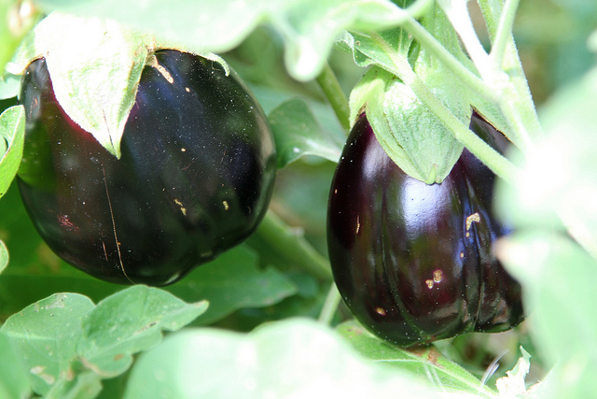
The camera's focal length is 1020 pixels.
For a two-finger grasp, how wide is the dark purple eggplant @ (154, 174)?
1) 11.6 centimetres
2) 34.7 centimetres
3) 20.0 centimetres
1

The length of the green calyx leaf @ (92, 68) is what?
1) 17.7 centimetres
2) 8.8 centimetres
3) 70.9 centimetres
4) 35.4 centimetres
2

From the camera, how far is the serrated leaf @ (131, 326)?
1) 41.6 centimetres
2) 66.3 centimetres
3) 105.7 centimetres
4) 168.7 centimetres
1

